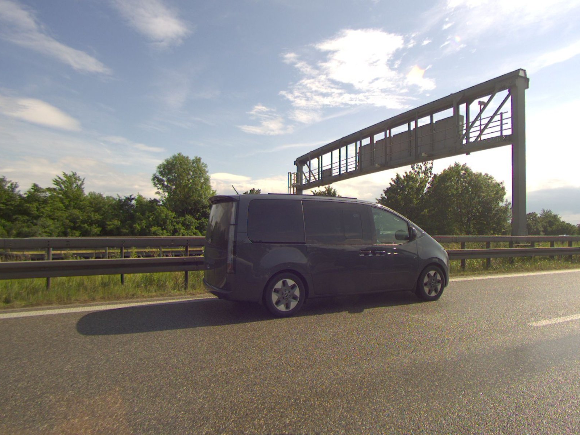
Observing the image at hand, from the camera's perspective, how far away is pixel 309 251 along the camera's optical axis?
5911mm

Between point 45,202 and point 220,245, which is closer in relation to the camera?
point 220,245

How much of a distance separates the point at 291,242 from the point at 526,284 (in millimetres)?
6935

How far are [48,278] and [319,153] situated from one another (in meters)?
24.0

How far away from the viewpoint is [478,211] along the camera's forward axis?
1941 inches

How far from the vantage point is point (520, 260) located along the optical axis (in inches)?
523

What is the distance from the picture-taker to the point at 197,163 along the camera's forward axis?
35.3 m

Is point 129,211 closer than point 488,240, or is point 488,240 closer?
point 488,240

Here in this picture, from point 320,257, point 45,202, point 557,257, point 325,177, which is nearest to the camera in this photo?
point 320,257

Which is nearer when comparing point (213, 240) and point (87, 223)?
point (213, 240)

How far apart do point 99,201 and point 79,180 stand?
518 inches

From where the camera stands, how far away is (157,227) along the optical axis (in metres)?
30.7

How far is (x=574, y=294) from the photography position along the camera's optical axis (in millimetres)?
7677

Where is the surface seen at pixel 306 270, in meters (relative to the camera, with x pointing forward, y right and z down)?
(5.94, 0.27, 0.85)

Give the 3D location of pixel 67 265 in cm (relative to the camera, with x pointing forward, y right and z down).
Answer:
(689, -431, 90)

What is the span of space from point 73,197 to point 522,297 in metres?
43.5

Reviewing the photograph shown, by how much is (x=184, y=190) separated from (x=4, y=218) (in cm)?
1519

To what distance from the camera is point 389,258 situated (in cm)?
670

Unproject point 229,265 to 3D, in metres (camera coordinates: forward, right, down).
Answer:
(5.38, -0.92, 0.70)

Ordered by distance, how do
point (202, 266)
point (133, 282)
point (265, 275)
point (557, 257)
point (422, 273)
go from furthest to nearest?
point (557, 257) > point (133, 282) > point (422, 273) > point (265, 275) > point (202, 266)

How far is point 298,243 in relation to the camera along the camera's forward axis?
19.5ft

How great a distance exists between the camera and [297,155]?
3317cm

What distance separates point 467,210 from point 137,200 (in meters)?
45.3
